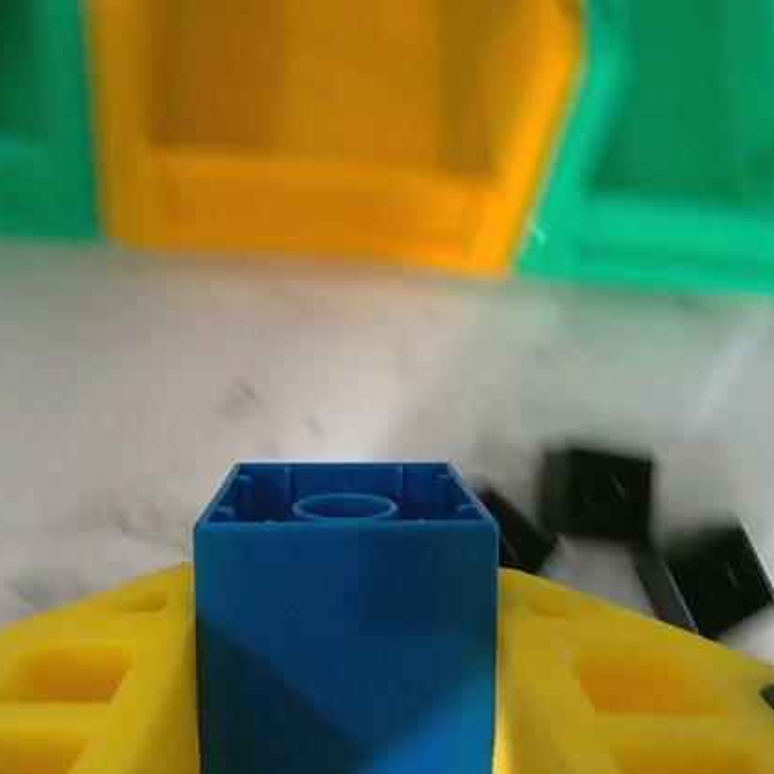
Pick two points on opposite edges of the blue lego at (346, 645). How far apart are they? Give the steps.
Physical span: about 3.1 cm
Opposite edges: (198, 645), (494, 645)
Span in the image = 494 - 198 = 296 px
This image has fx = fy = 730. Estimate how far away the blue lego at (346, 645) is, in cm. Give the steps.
Depth = focal length * physical span / span in the image = 730 * 3.1 / 296 = 7.6 cm
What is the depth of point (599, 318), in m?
0.262
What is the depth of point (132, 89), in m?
0.181
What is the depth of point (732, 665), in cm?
6.7
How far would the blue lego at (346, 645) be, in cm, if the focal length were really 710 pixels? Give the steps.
Depth = focal length * physical span / span in the image = 710 * 3.1 / 296 = 7.4 cm
